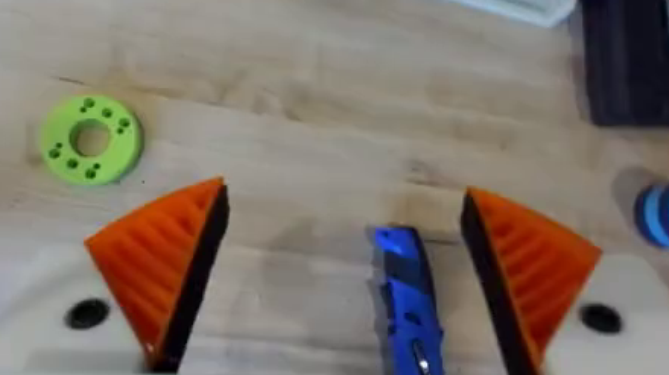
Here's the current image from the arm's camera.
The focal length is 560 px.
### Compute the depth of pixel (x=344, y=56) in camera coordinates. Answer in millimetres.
601

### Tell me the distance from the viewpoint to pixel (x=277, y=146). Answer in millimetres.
576

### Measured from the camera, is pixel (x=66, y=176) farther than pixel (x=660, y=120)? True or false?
False

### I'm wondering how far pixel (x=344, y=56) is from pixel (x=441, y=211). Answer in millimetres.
197

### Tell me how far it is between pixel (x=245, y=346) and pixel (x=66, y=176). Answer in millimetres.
235

